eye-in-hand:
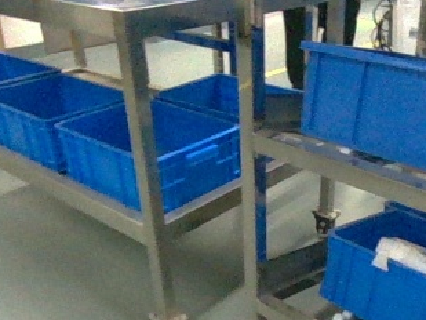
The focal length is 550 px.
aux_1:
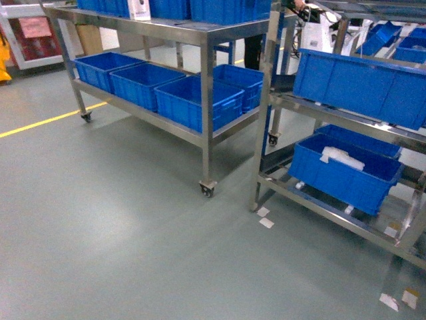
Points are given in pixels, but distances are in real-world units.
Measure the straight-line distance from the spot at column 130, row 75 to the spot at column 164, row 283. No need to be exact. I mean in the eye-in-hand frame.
0.5 meters.
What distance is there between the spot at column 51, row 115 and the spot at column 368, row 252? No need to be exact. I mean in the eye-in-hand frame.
1.4 meters.
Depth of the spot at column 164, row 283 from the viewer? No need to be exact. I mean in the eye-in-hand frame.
1.4 meters.
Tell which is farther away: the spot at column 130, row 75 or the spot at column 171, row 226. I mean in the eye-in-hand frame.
The spot at column 171, row 226.
